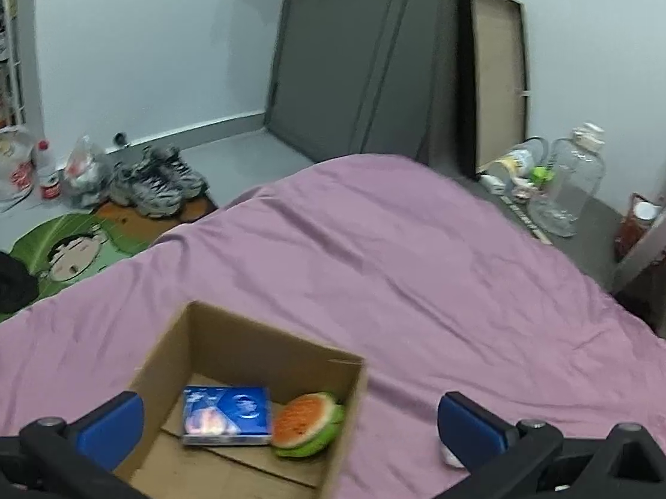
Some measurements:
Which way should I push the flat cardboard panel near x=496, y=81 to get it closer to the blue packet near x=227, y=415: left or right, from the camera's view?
left

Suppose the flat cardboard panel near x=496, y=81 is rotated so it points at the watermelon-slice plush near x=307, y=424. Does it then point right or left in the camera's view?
left

